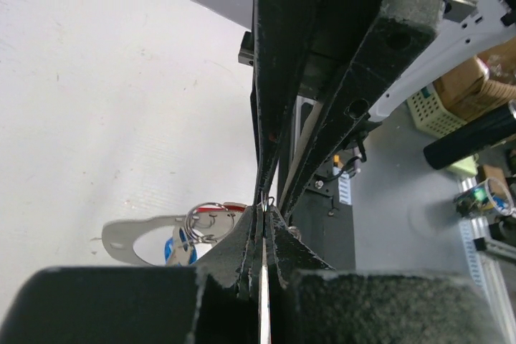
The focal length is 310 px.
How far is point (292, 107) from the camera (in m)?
0.140
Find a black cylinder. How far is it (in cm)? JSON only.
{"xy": [507, 120], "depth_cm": 63.5}
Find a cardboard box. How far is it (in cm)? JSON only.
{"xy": [471, 94], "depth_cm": 69.0}
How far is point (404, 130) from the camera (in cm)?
79.2
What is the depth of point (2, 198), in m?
0.333
